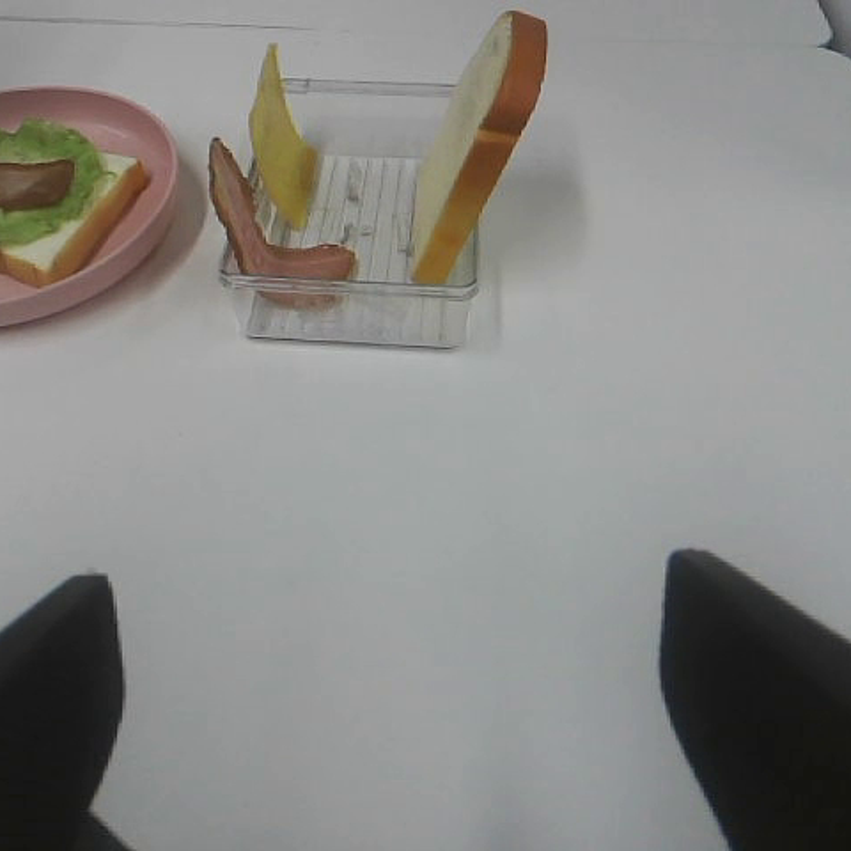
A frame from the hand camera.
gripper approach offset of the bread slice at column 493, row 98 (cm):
34.4
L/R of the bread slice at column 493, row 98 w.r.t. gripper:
right
